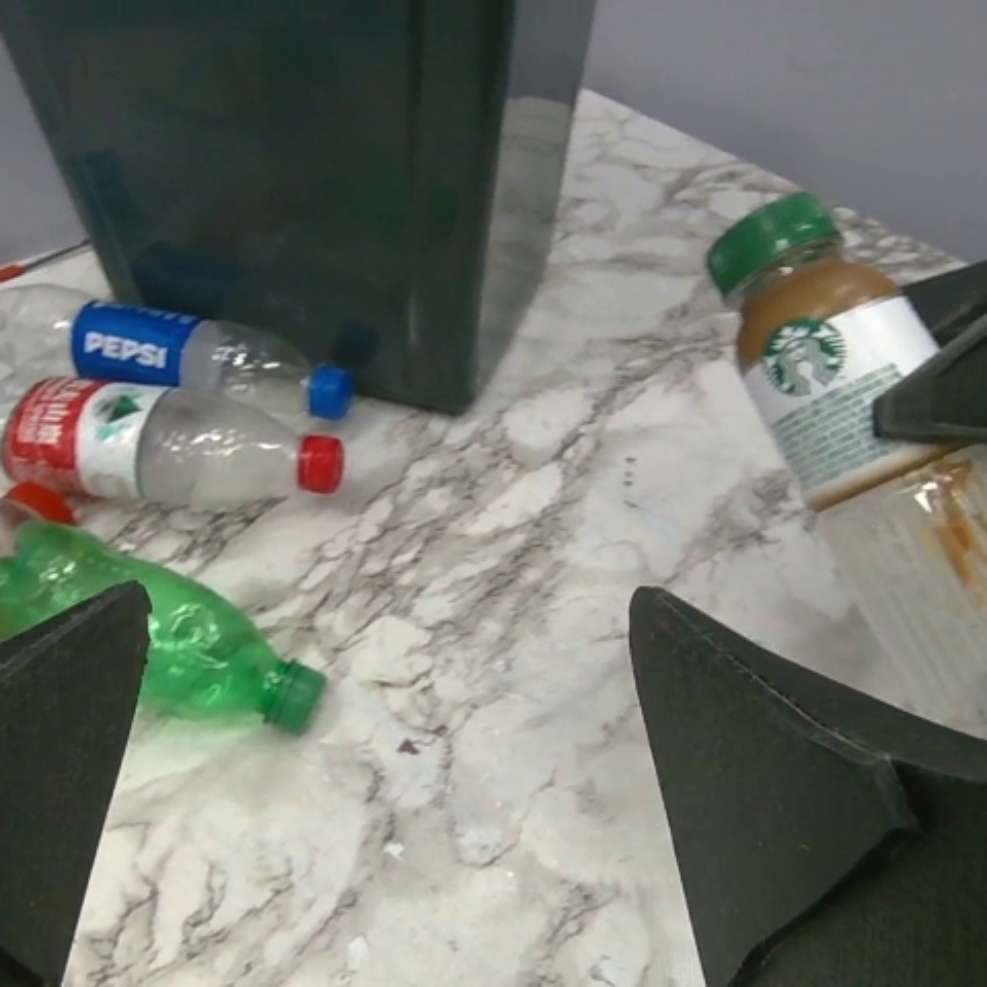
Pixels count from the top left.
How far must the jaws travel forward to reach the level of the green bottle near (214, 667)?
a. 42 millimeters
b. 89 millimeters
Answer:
b
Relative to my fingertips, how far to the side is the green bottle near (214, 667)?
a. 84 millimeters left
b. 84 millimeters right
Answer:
a
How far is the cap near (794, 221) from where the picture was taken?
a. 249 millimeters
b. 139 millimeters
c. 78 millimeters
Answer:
a
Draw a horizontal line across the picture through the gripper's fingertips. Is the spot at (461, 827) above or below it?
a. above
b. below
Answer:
b
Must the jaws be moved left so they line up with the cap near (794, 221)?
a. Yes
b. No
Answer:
b
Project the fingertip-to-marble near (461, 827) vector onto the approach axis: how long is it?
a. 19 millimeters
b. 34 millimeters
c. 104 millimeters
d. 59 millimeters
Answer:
b
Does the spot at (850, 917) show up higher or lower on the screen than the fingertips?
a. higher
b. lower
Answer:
b
